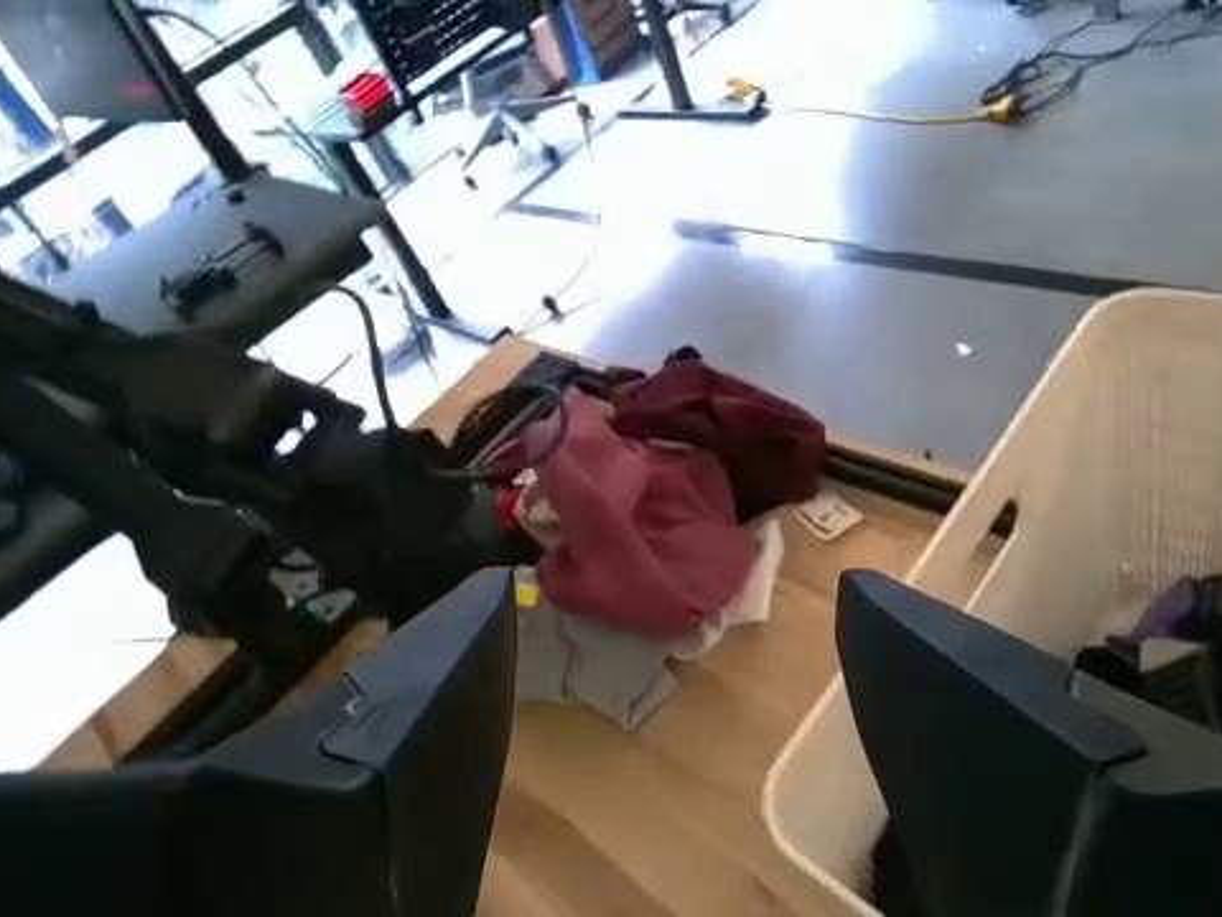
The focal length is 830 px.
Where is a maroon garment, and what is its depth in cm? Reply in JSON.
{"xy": [642, 571], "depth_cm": 54.1}
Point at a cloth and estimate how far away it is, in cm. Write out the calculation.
Position in the image: (693, 406)
Opposite edges: (649, 377), (813, 493)
Span in the image = sqrt((813 - 649)^2 + (493 - 377)^2) = 201 px
True span ≈ 15.9 cm
Depth = focal length * true span / span in the image = 830 * 15.9 / 201 = 65.7 cm
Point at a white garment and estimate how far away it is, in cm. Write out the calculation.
Position in the image: (744, 610)
Opposite edges: (696, 658), (783, 545)
Span in the image = sqrt((783 - 696)^2 + (658 - 545)^2) = 143 px
True span ≈ 10.4 cm
Depth = focal length * true span / span in the image = 830 * 10.4 / 143 = 60.4 cm
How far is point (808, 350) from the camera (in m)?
2.121
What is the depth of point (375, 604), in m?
0.543
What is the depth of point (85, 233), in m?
3.129
